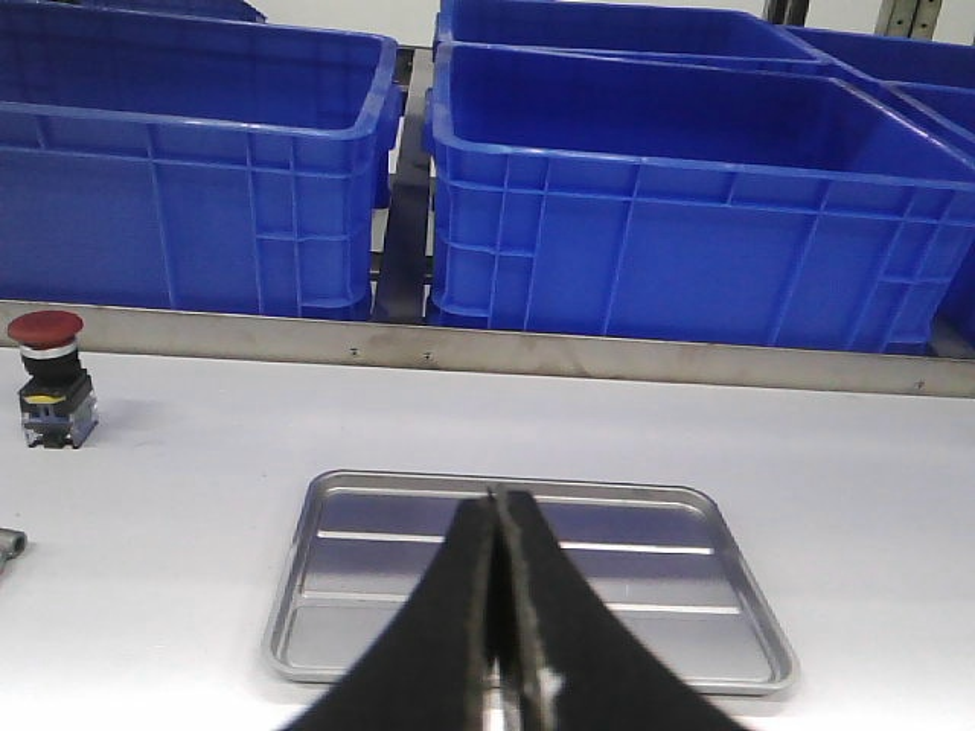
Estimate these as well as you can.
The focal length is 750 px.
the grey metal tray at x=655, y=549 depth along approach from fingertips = 252 mm.
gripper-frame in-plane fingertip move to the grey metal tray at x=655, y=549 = Right 90 mm, down 178 mm.
